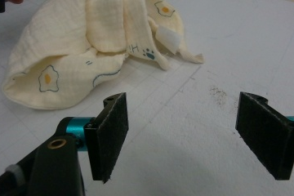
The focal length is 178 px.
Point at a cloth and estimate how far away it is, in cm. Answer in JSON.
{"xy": [72, 52], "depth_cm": 17.5}
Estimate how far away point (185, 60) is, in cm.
21.6
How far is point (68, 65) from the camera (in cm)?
16.2
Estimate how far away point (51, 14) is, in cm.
17.0
